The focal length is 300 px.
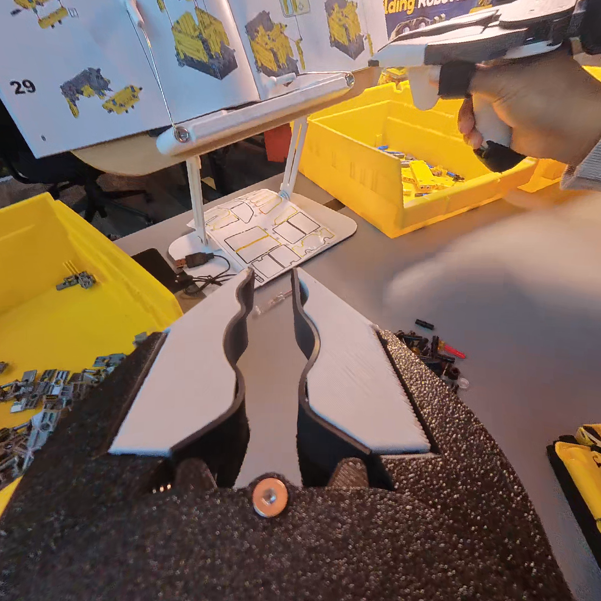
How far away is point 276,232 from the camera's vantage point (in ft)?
1.320

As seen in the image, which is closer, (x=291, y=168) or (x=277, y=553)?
(x=277, y=553)

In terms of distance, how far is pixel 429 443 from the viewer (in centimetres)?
6.7

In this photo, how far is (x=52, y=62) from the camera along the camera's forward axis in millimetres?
190

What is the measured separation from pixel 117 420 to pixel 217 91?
267 millimetres

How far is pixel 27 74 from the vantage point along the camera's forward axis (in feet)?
0.606

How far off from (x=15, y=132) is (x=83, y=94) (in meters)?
1.955

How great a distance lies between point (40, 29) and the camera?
185 mm

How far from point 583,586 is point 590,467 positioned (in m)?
0.065

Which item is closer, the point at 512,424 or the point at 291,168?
the point at 512,424

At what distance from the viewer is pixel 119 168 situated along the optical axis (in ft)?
0.742

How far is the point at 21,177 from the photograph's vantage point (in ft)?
4.866

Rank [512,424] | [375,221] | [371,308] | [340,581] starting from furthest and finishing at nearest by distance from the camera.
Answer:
1. [375,221]
2. [371,308]
3. [512,424]
4. [340,581]

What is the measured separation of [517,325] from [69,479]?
13.18 inches

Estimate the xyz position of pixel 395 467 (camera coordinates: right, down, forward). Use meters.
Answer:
(0.018, 0.033, 0.062)

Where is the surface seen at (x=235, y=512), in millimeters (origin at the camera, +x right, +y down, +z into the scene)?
(-11, 35, 49)

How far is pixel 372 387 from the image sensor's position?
0.079 meters

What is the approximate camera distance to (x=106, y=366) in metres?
0.266

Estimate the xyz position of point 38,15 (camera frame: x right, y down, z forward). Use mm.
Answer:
(-167, -181, 183)

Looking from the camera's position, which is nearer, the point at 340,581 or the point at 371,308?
the point at 340,581

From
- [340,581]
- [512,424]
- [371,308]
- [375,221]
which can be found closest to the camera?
[340,581]

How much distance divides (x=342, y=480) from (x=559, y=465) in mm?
222

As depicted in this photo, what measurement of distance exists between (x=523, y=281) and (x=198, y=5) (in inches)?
14.92
